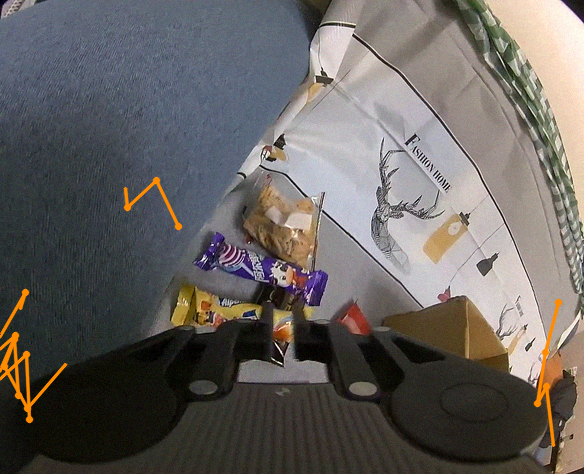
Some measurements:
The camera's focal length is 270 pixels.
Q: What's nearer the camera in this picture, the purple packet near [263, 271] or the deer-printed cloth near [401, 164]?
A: The purple packet is in front.
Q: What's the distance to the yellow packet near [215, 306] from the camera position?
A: 21cm, roughly.
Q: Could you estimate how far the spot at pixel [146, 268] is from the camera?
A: Estimated at 9cm.
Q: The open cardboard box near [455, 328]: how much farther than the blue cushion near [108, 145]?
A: 20cm behind.
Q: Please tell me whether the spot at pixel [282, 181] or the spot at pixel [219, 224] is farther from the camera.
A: That's the spot at pixel [282, 181].
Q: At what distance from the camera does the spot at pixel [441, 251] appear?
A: Estimated at 52cm.
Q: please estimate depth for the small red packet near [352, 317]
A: About 33cm.
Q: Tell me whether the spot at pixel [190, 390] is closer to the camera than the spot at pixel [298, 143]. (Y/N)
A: Y
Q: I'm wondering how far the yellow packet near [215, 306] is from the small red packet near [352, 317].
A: I'd say 19cm.
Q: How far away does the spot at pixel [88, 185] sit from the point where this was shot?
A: Looks like 7cm.
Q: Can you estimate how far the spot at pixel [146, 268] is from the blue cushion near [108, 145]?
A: Around 5cm.
